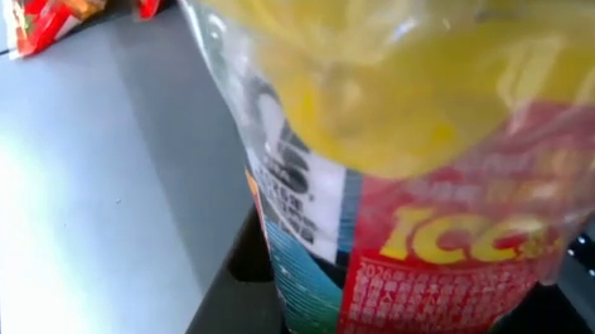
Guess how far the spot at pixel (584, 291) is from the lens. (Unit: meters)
0.189 m
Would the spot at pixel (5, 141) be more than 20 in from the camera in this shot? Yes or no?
no
